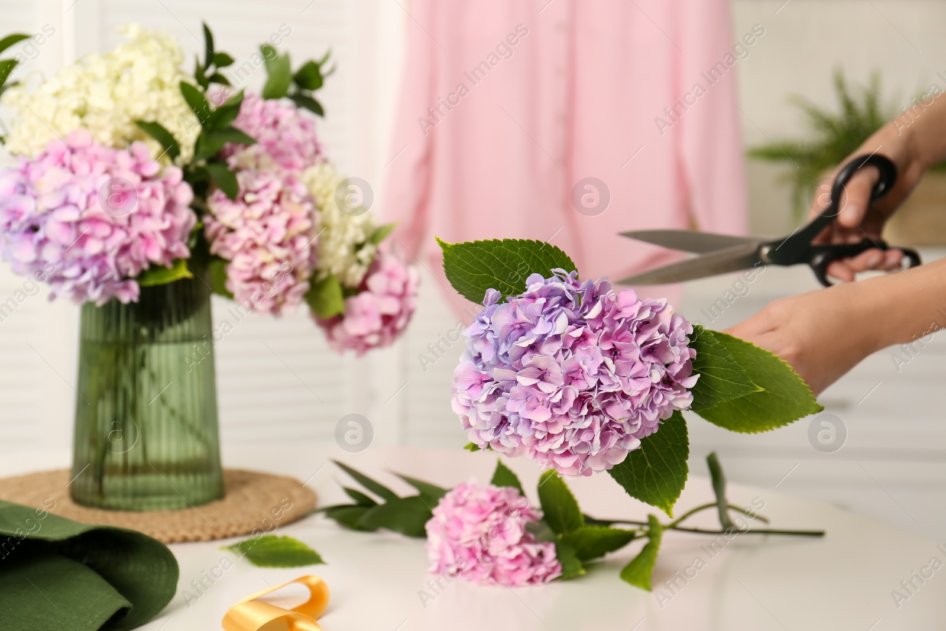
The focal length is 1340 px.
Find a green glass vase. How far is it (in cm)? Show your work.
Location: (148, 403)
Edge pixels: (140, 509), (157, 285)
Apparent size = √((157 - 140)² + (509 - 285)²) = 225 px
Physical size ≈ 18.2 cm
Depth = focal length · physical size / apparent size = 1340 · 18.2 / 225 = 108.4 cm
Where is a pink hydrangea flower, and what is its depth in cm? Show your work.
Location: (572, 374)
Edge pixels: (452, 389), (695, 355)
Apparent size = √((695 - 452)² + (389 - 355)²) = 245 px
Physical size ≈ 13.5 cm
Depth = focal length · physical size / apparent size = 1340 · 13.5 / 245 = 73.8 cm
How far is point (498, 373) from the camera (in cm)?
73.6
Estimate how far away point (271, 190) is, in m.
1.077
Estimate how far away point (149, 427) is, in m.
1.085
